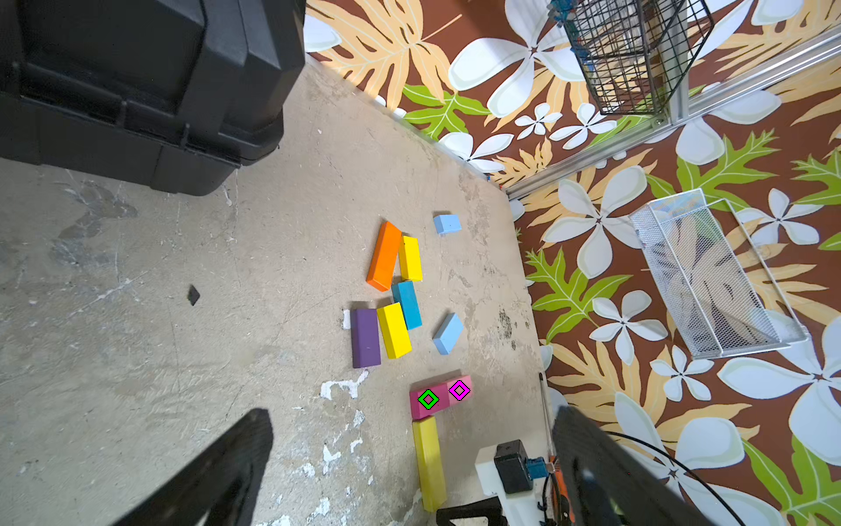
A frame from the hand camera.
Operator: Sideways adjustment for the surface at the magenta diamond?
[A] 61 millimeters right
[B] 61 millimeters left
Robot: [A] 61 millimeters right
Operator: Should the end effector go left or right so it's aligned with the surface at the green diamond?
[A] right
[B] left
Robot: [A] right
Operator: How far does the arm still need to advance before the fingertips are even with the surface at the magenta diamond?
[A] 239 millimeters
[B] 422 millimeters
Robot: [A] 239 millimeters
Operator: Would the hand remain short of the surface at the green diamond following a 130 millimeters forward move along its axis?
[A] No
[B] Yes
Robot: [B] Yes
